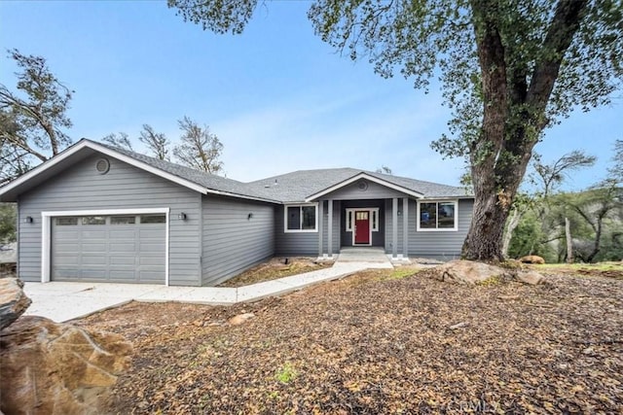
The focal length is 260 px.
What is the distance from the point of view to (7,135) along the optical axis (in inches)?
525

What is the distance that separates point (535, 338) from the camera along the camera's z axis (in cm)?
291

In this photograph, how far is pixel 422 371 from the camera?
8.11ft

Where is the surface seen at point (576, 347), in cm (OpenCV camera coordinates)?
(271, 143, 267)

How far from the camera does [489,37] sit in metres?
4.92

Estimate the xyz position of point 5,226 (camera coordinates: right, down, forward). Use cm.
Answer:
(-1474, 94, 1262)

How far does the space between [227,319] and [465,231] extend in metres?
10.4

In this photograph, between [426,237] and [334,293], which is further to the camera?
[426,237]

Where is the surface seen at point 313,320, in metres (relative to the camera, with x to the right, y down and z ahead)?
(0.04, 1.73, 4.01)

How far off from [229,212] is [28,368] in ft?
22.0

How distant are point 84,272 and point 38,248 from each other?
172cm

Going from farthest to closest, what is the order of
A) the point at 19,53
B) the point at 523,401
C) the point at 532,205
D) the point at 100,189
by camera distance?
the point at 19,53 > the point at 100,189 > the point at 532,205 > the point at 523,401

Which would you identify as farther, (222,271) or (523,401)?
(222,271)

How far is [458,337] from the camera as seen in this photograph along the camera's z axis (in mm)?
3074

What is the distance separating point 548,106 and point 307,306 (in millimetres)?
7194

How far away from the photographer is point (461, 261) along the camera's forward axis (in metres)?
5.47

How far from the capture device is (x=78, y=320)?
487cm

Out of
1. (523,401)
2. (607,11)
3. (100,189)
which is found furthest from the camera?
(100,189)

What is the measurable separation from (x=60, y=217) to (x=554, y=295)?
12.3m

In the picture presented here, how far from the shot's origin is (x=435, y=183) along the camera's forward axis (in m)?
14.0

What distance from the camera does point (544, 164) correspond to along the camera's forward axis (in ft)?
56.3

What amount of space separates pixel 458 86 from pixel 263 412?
25.7 ft

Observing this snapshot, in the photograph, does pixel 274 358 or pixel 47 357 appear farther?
pixel 274 358
